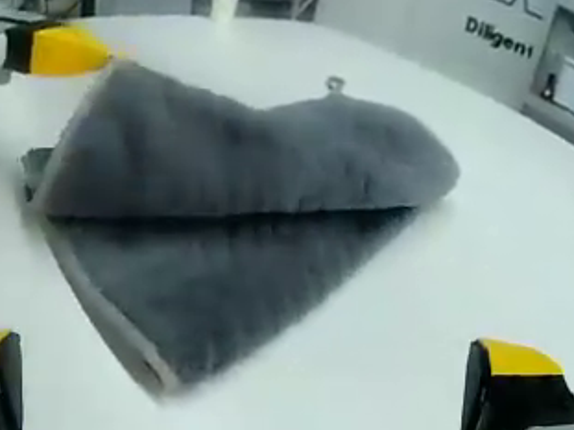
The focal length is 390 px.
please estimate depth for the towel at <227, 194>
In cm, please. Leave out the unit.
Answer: 24.4
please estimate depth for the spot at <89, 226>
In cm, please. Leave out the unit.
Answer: 21.7
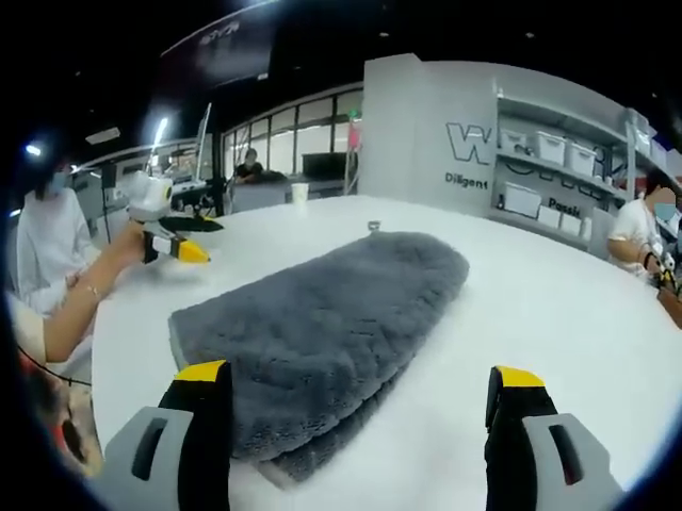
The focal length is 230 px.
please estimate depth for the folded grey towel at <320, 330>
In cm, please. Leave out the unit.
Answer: 17.2
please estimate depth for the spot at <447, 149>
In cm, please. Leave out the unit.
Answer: 224.1
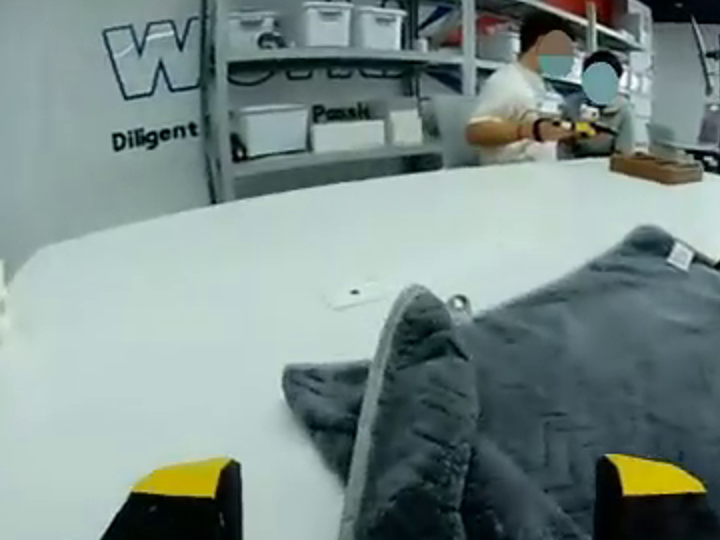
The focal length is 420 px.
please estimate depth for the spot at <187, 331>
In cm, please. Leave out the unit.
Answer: 37.3
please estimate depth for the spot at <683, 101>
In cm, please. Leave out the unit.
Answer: 421.3
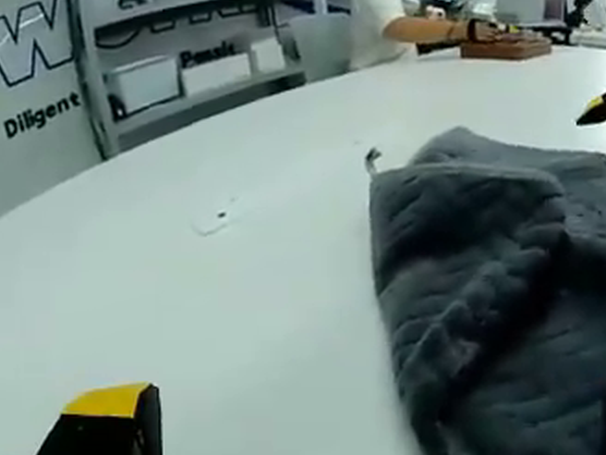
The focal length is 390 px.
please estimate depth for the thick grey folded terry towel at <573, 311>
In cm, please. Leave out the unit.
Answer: 16.7
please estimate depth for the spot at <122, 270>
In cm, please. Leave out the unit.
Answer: 35.2
